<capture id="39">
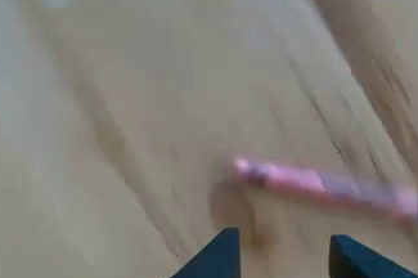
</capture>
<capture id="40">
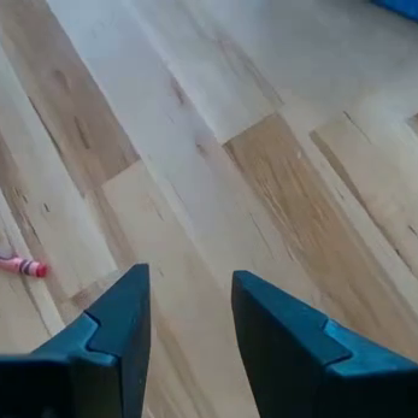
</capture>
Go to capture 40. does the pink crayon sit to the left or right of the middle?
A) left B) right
A
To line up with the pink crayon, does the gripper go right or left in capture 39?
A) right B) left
A
